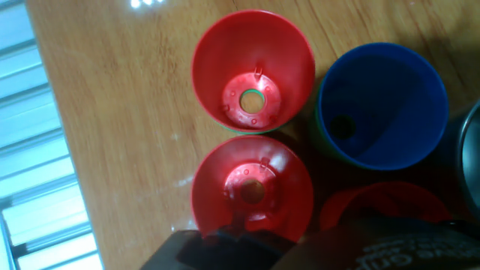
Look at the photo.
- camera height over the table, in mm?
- ~305 mm
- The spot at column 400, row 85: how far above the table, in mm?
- ~72 mm
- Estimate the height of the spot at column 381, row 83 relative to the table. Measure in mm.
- ~59 mm
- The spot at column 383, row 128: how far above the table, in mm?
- ~28 mm
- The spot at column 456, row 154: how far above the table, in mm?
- ~123 mm
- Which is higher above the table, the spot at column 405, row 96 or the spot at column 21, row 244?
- The spot at column 405, row 96
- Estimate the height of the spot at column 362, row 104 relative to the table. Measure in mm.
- ~20 mm
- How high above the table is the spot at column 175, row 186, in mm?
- ~0 mm
